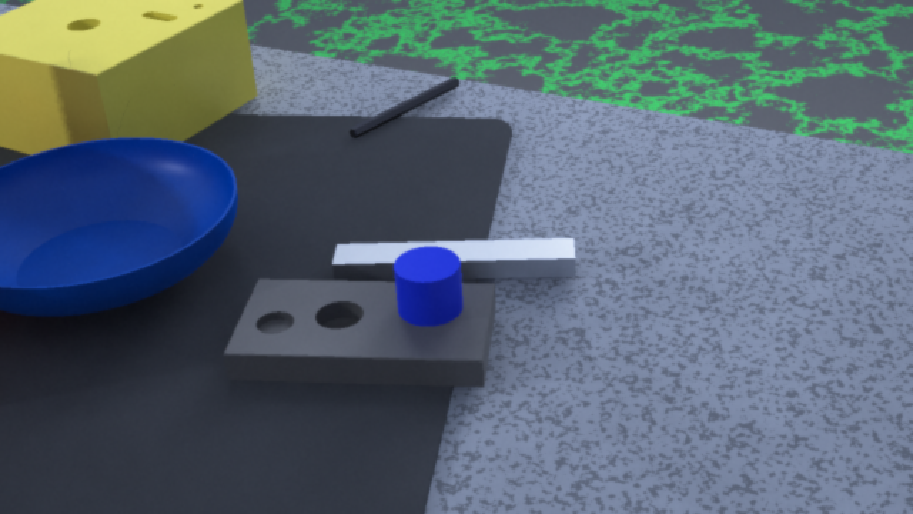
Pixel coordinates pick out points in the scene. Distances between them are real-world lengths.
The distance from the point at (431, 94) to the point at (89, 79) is 7 inches.
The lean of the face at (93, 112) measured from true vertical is 0 deg.
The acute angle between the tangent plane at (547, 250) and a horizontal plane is 0 deg.
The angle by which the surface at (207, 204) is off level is 37 deg.
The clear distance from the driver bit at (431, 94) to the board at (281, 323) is 6 inches.
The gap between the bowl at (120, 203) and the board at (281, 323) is 1 inch.
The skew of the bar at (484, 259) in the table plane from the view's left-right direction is 2 deg.
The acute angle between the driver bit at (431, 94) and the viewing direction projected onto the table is 44 deg.
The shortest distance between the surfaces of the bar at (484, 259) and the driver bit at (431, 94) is 5 inches.
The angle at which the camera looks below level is 32 deg.
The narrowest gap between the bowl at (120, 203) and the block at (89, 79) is 1 inch.
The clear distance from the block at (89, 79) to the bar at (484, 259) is 6 inches.
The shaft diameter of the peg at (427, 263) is 1 inch.
